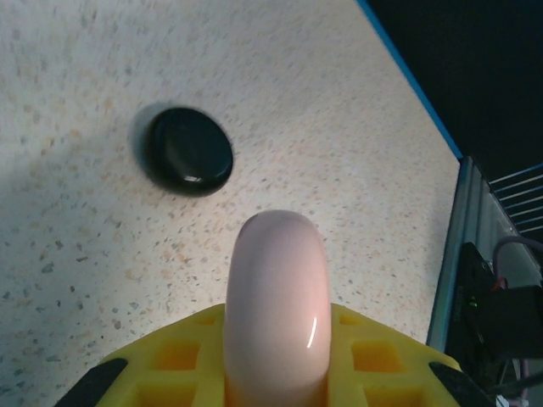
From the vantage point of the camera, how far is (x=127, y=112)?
0.557 ft

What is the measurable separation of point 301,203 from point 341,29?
26.0cm

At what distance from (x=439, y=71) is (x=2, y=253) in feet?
1.86

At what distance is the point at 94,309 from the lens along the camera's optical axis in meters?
0.13

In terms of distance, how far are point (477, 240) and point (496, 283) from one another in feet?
0.24

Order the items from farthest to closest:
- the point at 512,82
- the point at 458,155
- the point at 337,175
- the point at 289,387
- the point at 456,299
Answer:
the point at 458,155 → the point at 512,82 → the point at 456,299 → the point at 337,175 → the point at 289,387

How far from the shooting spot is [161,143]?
0.16 m

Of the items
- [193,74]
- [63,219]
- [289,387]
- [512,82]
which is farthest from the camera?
[512,82]

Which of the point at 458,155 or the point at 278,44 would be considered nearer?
the point at 278,44

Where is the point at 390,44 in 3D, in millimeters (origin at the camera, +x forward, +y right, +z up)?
(505, 184, 244)

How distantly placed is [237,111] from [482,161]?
0.49 metres

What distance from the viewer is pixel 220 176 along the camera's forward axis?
0.17 meters

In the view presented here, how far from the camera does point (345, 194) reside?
0.27 m

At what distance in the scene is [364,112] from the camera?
1.135 feet

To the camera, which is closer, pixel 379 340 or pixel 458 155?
pixel 379 340

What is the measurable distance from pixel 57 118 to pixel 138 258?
72 mm

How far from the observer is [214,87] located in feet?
0.71

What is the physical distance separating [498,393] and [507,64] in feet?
1.38

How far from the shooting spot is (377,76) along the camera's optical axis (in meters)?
0.40

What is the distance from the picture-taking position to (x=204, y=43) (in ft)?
0.74

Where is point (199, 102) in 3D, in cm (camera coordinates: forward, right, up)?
(20.4, -4.4, 6.2)

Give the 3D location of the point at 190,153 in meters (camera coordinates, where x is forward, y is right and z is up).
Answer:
(0.163, -0.040, 0.024)

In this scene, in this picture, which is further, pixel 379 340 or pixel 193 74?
pixel 193 74
